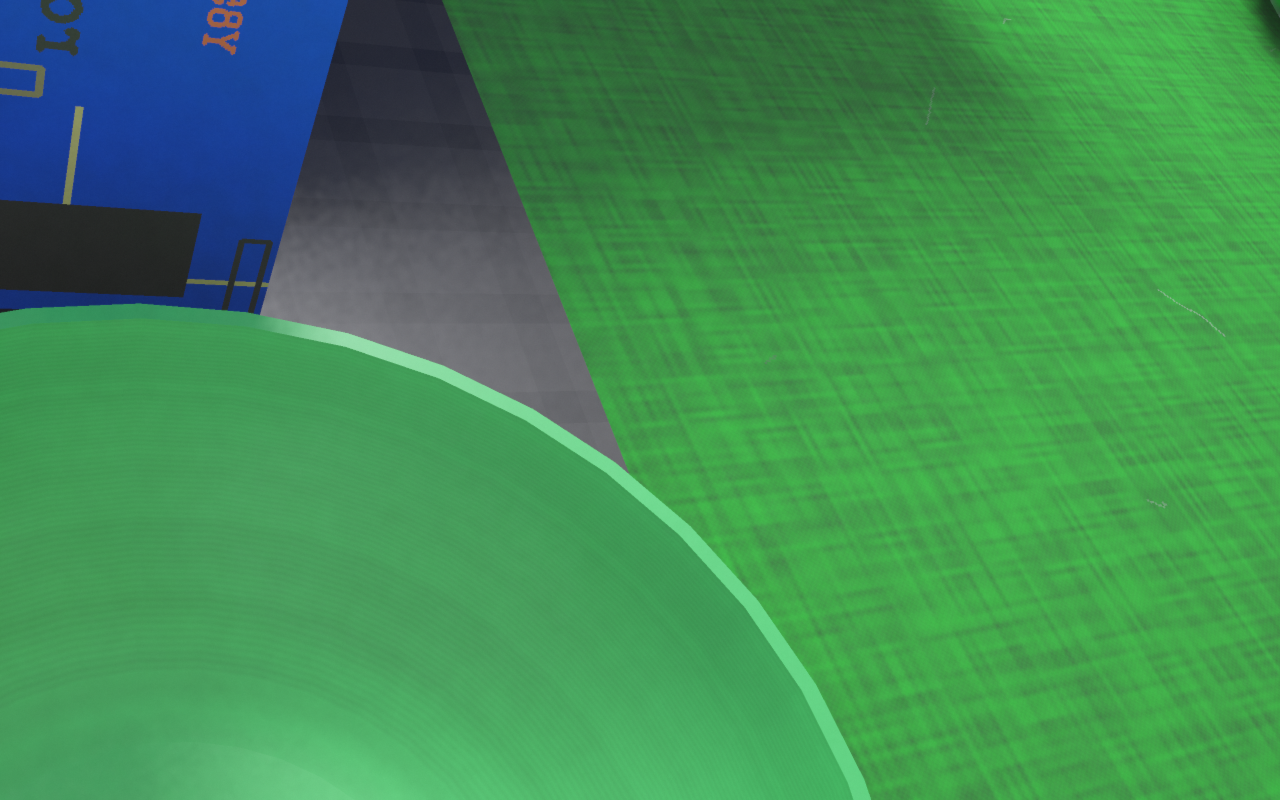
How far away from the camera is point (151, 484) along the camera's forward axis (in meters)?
0.232

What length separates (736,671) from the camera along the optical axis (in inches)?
9.09

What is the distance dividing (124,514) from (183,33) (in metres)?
0.076

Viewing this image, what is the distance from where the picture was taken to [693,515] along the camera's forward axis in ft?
0.991

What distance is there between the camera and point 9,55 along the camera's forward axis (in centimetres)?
22.8

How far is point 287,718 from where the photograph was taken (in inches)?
9.22

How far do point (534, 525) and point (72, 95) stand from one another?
0.331ft

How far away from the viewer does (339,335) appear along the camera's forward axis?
9.31 inches

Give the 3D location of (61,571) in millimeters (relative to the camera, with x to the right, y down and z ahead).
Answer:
(-88, 26, 225)

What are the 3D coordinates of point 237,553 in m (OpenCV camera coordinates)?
(-0.064, 0.025, 0.237)

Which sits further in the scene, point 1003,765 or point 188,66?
point 1003,765

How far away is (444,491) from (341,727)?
0.041 m

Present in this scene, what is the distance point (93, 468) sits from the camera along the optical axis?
227mm

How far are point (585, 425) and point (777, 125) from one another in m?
0.138

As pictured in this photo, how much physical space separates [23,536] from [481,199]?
14.5 centimetres

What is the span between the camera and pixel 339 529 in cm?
24.2

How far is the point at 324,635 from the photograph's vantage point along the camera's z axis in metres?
0.240

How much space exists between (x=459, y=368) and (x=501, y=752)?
91mm

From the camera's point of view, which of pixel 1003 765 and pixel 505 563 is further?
pixel 1003 765

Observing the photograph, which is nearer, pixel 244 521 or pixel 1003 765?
pixel 244 521

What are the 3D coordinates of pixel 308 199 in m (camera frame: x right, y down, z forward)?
(-0.071, -0.043, 0.318)
